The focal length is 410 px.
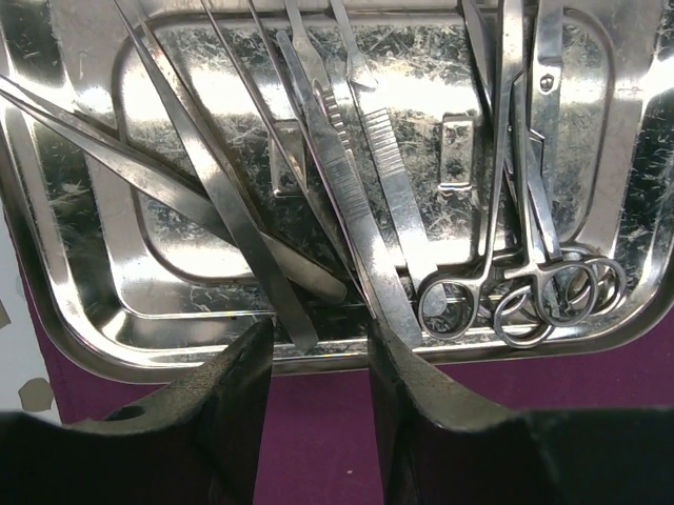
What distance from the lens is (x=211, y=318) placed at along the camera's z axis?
168mm

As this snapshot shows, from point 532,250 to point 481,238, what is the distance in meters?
0.020

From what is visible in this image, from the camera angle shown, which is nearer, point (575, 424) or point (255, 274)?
point (575, 424)

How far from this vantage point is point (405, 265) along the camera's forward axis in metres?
0.164

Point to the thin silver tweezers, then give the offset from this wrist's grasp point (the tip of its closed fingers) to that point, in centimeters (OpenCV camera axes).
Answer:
[226,201], offset (-3.4, -4.4, 0.0)

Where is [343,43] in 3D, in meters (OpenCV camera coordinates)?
(0.000, -0.071, 0.135)

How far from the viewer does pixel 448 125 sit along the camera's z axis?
0.147 m

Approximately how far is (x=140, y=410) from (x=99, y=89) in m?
0.114

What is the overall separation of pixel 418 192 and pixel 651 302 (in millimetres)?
117

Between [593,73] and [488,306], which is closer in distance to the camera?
[593,73]

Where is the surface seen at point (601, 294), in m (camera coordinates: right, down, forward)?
(0.111, 0.016, 0.174)

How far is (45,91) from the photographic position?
0.134m

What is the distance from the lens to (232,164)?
0.147 meters

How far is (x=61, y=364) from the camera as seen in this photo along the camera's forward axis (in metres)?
0.170

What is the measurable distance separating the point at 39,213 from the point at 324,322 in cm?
11.4

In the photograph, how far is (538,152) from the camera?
151 millimetres

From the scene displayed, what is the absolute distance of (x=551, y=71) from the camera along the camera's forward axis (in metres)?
0.143
